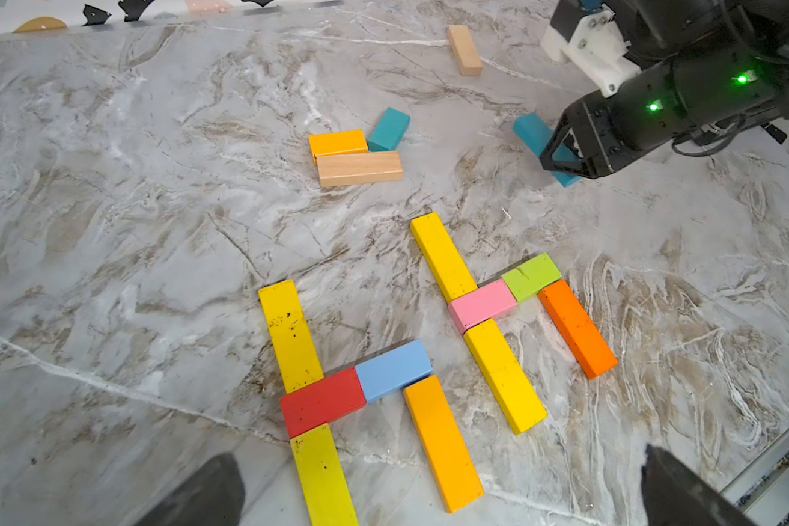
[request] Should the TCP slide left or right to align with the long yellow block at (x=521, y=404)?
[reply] Right.
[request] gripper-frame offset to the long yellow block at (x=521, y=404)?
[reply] Right by 6.8 cm, down by 17.9 cm, forward by 18.3 cm.
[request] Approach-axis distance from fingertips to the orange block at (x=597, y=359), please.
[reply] 22.5 cm.
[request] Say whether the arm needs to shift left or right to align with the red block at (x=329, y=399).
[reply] Left.
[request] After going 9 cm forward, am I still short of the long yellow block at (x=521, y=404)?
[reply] Yep.
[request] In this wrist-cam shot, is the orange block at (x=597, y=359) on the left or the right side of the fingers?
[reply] Right.
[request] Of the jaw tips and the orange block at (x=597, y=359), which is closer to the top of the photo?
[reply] The orange block at (x=597, y=359).
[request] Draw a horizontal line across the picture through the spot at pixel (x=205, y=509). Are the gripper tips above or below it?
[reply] Above.
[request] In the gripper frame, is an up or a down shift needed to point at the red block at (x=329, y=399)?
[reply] Down.
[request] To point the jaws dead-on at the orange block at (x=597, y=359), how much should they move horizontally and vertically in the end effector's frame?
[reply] Right by 14.5 cm, down by 17.0 cm.
